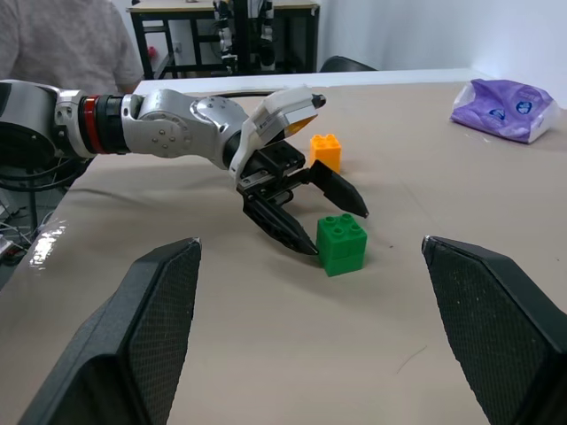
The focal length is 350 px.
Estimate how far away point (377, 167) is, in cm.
43.9
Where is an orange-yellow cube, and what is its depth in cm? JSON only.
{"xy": [325, 150], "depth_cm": 39.7}
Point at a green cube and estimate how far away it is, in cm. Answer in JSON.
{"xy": [341, 244], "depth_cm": 27.1}
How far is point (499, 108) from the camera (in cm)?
52.9
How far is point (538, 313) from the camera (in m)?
0.062
